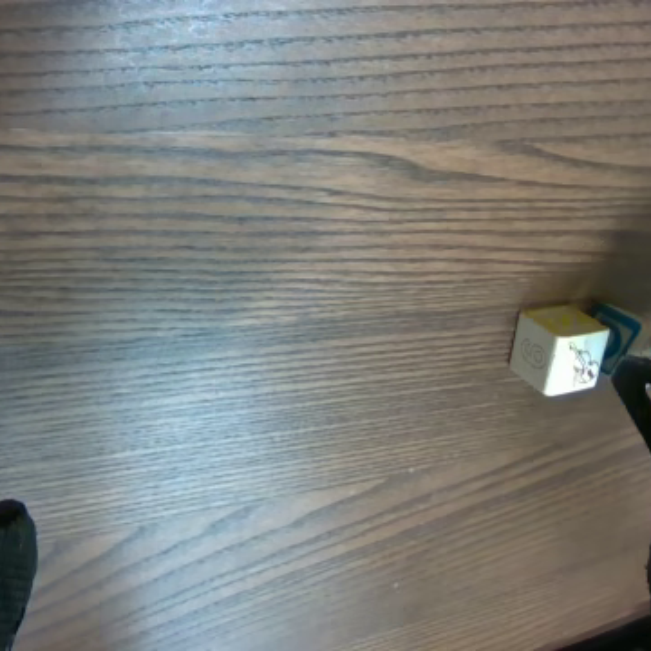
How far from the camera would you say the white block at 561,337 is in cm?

25.5 cm

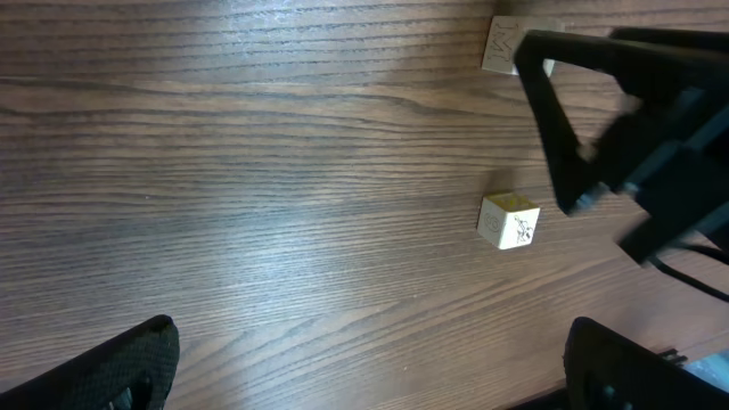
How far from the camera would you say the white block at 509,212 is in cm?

25.5 cm

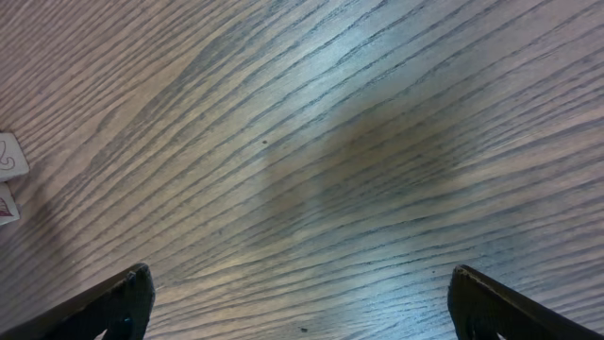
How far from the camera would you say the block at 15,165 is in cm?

21.1 cm

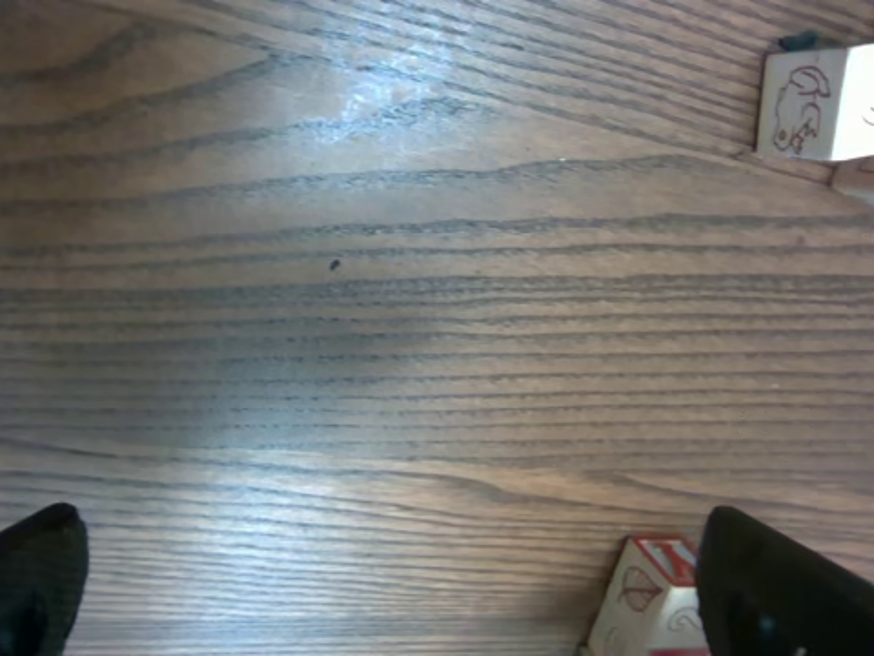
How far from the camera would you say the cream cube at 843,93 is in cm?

16.1 cm

